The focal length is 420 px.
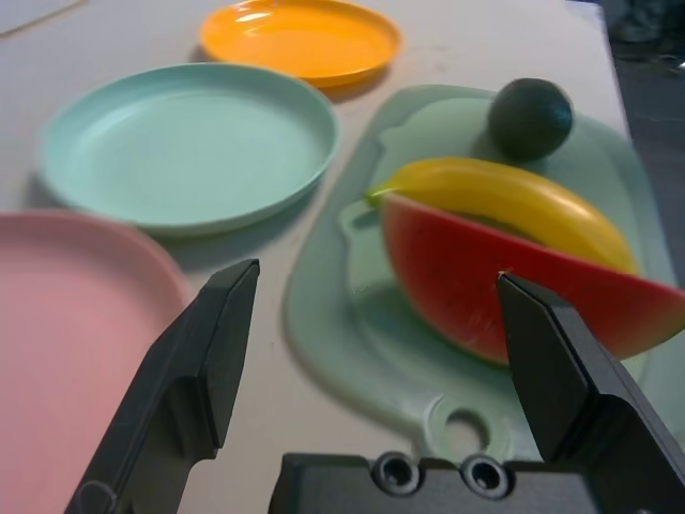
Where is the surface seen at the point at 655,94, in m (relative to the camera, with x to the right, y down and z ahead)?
(1.439, -0.758, 1.923)

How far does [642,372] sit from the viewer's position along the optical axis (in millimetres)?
195

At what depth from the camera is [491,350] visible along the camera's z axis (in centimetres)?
17.8

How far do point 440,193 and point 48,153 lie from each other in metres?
0.235

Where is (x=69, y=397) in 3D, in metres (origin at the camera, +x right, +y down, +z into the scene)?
(-0.111, 0.056, 0.170)

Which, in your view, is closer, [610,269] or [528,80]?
[610,269]

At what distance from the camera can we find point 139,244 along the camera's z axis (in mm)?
198

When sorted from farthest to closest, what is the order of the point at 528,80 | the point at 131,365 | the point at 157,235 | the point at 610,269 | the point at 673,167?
1. the point at 673,167
2. the point at 528,80
3. the point at 157,235
4. the point at 131,365
5. the point at 610,269

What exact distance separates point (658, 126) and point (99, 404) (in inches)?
86.93

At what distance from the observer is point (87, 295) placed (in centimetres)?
20.0

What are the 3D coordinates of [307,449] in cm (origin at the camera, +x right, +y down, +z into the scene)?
(-1.4, 7.4, 16.4)

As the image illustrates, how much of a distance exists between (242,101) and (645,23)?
98.45 inches

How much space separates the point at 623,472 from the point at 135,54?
1.536 ft

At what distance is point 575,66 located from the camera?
1.437ft

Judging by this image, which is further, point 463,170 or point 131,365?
point 463,170

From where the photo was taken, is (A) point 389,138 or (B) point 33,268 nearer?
(B) point 33,268

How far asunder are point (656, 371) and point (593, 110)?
0.882ft

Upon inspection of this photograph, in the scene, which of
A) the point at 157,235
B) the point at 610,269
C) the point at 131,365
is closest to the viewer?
the point at 610,269

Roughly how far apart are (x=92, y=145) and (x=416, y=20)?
1.312 ft

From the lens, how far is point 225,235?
24.0 centimetres

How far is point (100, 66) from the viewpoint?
14.81 inches

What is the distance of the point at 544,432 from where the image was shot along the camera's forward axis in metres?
0.094

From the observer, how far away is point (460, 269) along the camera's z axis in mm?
170
